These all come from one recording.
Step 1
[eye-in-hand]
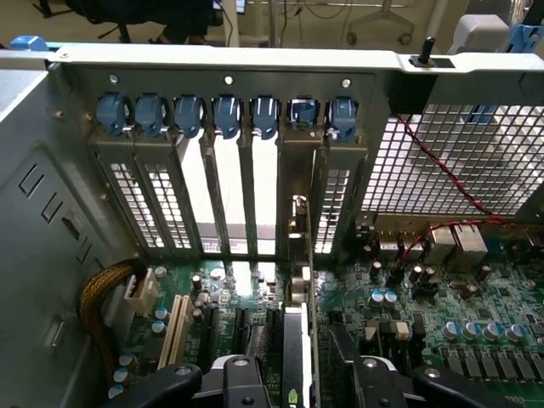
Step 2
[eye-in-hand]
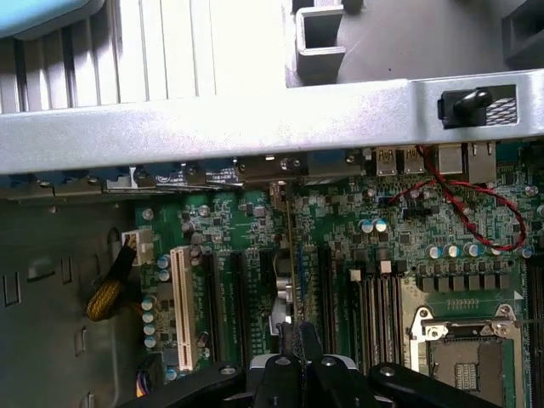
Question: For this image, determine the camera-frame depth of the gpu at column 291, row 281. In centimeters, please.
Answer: 17.8

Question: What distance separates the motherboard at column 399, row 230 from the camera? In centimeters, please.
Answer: 23.6

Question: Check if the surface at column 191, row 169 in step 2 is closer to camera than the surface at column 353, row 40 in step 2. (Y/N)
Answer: Y

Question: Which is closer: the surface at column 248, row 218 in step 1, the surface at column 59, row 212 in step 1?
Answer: surface at column 59, row 212 in step 1

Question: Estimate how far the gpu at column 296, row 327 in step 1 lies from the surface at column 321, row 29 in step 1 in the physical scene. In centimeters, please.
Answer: 289.2

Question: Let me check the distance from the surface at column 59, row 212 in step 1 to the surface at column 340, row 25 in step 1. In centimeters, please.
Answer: 293.8

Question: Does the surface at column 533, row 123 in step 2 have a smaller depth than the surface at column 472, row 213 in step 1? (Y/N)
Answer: Y

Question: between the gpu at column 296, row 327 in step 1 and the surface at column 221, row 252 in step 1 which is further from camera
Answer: surface at column 221, row 252 in step 1

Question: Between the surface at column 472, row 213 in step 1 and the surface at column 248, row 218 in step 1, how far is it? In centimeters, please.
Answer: 16.1

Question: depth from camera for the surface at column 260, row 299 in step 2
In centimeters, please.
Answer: 24.3

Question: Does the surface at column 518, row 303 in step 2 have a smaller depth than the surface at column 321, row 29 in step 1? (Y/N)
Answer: Y

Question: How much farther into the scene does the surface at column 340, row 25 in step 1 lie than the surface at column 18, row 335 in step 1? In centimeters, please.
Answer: 249.6

